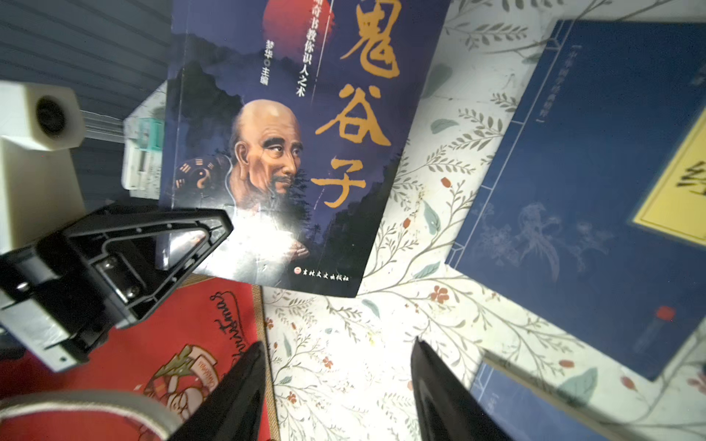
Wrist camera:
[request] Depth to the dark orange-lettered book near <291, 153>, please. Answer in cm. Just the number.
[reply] 15.9
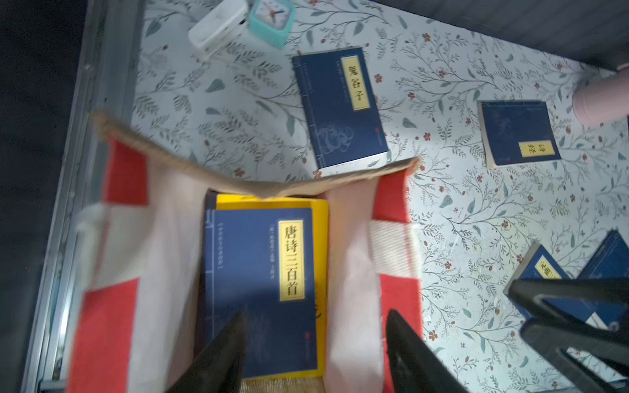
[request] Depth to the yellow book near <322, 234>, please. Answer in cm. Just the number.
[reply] 27.6
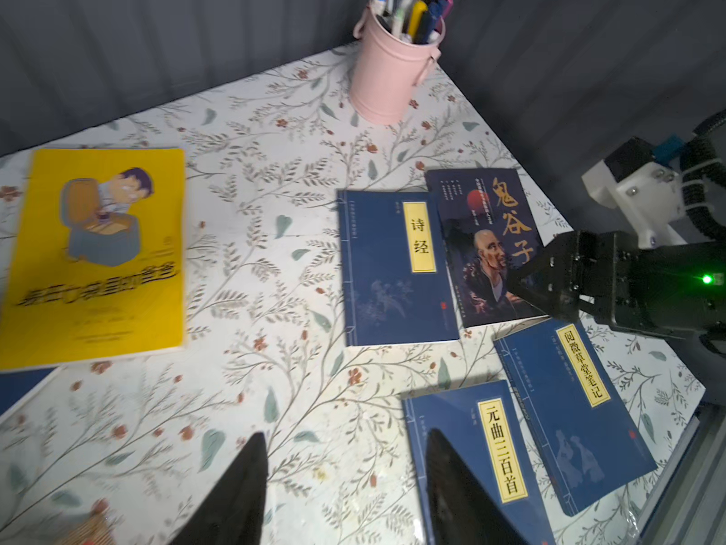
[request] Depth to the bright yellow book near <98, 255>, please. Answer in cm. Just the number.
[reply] 27.9
